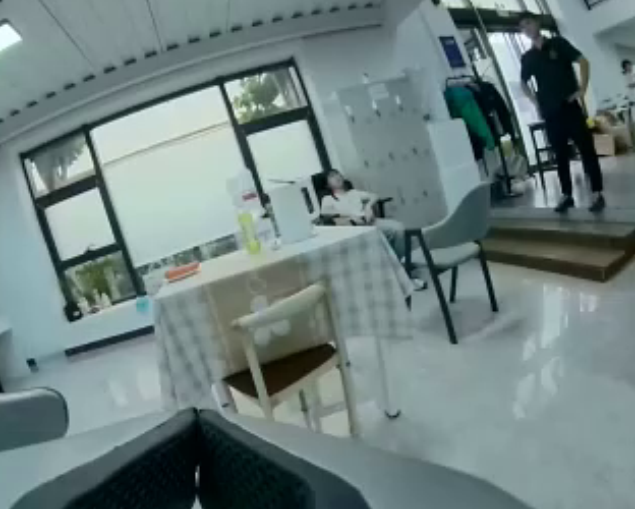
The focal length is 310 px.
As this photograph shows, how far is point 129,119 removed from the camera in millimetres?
2889

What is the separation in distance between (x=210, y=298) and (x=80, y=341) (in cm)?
288.6

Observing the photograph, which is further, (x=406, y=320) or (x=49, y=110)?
(x=49, y=110)

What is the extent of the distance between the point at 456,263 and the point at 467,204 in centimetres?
32.9

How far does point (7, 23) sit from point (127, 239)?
2.461m

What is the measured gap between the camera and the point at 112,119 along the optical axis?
282.6 cm

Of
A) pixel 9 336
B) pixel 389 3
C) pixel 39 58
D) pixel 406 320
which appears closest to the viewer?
pixel 406 320

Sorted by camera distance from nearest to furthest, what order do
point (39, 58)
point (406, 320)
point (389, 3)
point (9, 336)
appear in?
point (406, 320)
point (39, 58)
point (9, 336)
point (389, 3)

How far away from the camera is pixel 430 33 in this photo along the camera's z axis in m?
3.653

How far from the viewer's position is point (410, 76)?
3135 mm

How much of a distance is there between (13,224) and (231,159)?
2648 millimetres

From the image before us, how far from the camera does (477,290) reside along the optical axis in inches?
86.82

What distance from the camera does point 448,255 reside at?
1.725 metres

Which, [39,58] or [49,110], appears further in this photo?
[49,110]

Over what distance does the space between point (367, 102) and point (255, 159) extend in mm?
1332

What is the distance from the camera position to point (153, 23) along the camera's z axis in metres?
2.127

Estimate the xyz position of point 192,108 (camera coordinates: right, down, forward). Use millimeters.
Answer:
(-1327, -1706, 3134)

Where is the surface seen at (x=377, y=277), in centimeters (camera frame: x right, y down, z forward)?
(20.9, 8.0, 111.3)

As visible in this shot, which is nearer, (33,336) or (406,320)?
(406,320)

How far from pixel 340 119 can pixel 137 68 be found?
7.096ft

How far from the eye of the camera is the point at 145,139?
9.769ft

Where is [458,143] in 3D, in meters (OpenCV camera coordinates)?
(1.545, -1.149, 3.307)

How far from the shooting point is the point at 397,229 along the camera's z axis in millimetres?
2643
